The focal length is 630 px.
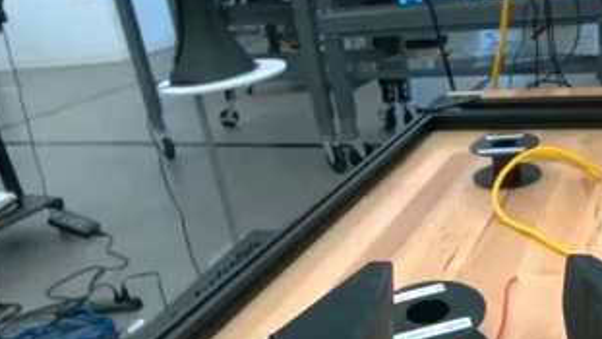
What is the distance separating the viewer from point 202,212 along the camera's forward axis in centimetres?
278.3

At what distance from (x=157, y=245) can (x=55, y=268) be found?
0.368 metres

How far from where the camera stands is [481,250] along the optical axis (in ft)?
1.561

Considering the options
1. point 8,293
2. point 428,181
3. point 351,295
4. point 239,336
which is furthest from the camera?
point 8,293

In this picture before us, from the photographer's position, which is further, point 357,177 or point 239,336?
point 357,177

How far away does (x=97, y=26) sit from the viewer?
5.803 metres

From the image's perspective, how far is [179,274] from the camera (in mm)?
2277

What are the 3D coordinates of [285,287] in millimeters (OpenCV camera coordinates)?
(-10, 90, 490)

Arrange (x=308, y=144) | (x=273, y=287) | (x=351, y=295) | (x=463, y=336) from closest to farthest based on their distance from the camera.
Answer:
(x=351, y=295) < (x=463, y=336) < (x=273, y=287) < (x=308, y=144)

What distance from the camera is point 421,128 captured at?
2.480 ft

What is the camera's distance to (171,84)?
2.007 metres

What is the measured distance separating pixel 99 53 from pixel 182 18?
4133 millimetres

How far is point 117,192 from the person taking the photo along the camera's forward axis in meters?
3.230

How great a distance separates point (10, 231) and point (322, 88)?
1491mm

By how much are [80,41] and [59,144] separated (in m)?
1.867

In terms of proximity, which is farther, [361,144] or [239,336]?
[361,144]

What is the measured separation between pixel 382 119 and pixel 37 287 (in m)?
1.761

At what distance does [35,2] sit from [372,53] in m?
3.883

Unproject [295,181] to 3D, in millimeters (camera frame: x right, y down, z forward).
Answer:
(-13, 53, 2902)

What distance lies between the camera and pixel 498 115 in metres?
0.733

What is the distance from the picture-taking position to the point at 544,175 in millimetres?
579

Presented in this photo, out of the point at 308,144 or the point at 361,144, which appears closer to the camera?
the point at 361,144

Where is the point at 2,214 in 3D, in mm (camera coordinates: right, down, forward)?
(-1156, 179, 2757)
